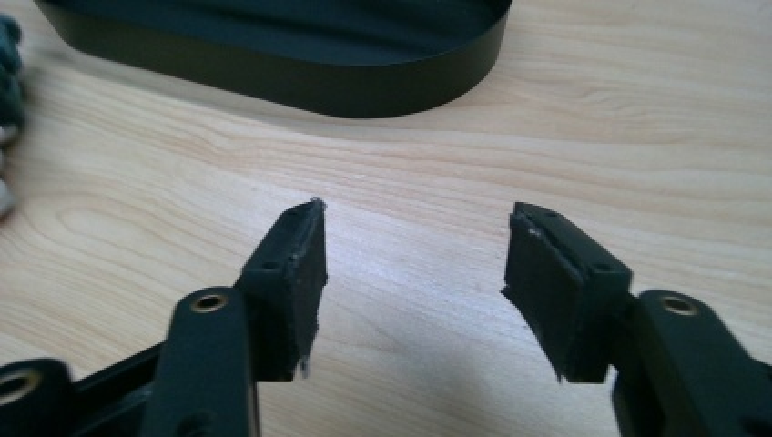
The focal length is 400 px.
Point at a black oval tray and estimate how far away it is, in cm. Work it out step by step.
Position in the image: (419, 40)
Endpoints: (110, 59), (494, 59)
Span in the image = 494 − 110 = 384 px
Real span ≈ 21.3 cm
Depth = focal length × real span ÷ span in the image = 400 × 21.3 ÷ 384 = 22.2 cm
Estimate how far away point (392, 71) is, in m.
0.173
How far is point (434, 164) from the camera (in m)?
0.176
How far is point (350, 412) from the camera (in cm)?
12.0
